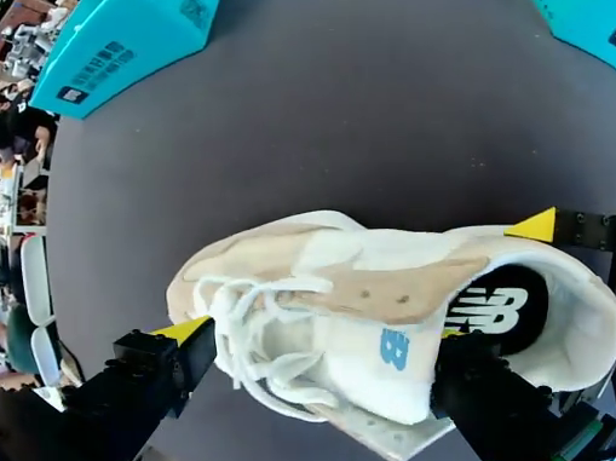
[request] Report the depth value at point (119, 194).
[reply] 26.9 cm
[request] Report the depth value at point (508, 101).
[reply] 14.3 cm
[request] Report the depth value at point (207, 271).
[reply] 14.4 cm
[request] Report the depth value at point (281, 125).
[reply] 20.0 cm
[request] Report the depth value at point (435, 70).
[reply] 16.2 cm
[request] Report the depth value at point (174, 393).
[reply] 6.5 cm
